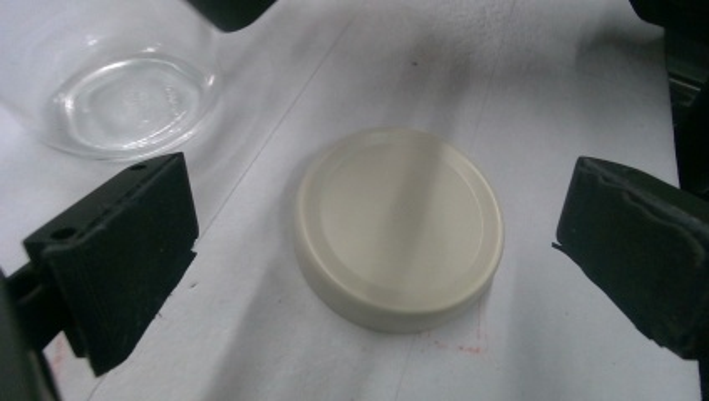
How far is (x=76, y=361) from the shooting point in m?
0.116

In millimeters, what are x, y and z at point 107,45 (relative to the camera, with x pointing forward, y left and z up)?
(192, 131, 83)

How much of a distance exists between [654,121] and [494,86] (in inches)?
3.84

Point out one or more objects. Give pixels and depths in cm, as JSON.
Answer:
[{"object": "cream lid", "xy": [400, 228], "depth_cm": 13.7}]

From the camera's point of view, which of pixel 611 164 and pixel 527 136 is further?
pixel 527 136

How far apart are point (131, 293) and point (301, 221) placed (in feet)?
0.241

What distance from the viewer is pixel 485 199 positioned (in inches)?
5.82

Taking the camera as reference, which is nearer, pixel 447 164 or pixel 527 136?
pixel 447 164

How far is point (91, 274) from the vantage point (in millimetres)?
57

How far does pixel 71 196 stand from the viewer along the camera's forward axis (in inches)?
5.88

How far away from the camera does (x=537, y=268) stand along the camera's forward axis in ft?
0.513

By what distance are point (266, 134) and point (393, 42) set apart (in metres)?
0.102

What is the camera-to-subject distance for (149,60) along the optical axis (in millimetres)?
189

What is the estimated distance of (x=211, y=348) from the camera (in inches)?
5.01

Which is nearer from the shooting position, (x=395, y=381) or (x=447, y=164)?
(x=395, y=381)

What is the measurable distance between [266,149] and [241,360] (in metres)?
0.092

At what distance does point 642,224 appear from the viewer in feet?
0.212

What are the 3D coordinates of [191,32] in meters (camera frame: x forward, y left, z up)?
(0.204, 0.092, 0.095)
